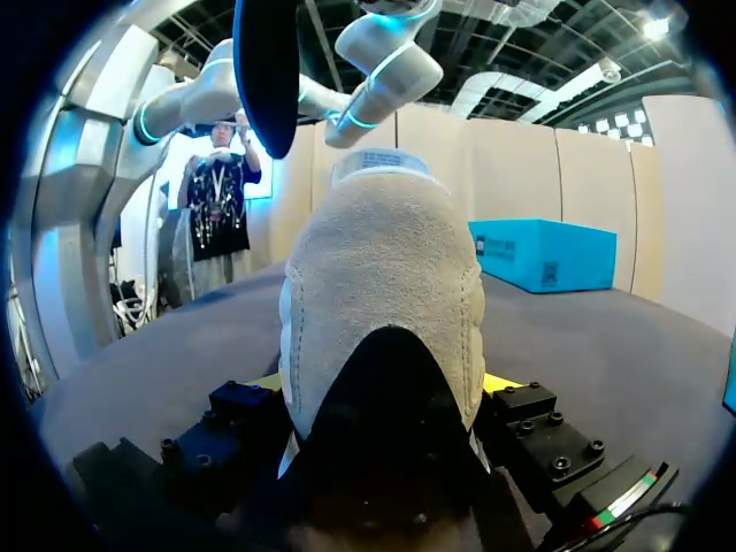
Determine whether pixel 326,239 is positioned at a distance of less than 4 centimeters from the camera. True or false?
False.
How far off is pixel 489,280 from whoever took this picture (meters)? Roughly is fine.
Approx. 0.51 meters.
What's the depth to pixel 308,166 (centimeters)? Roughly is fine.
Approx. 185 centimeters.
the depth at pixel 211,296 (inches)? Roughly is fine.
Approx. 15 inches.
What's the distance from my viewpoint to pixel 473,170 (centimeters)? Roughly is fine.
Approx. 171 centimeters.
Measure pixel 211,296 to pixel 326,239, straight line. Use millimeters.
Approx. 436 millimeters.
